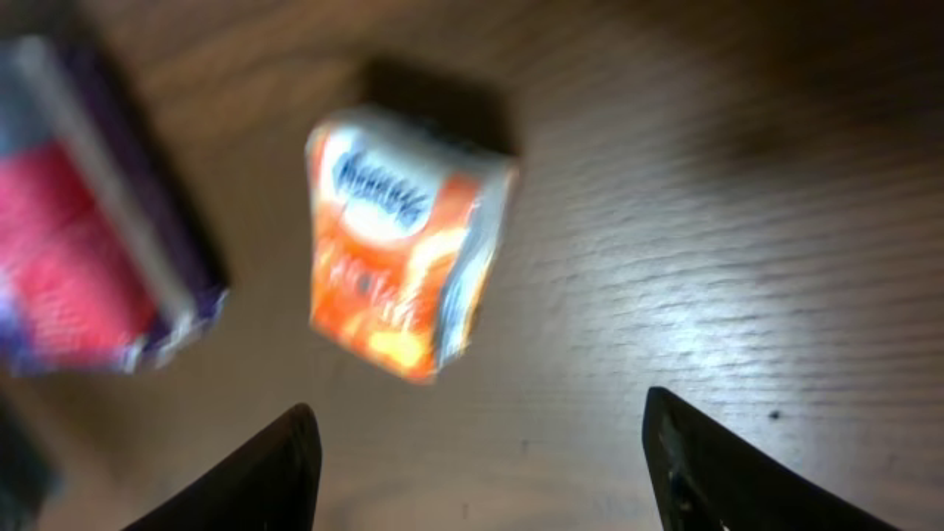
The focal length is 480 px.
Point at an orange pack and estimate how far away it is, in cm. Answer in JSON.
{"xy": [407, 192], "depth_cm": 12.1}
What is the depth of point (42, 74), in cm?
17.1
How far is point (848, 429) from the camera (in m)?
0.134
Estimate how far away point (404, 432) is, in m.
0.221
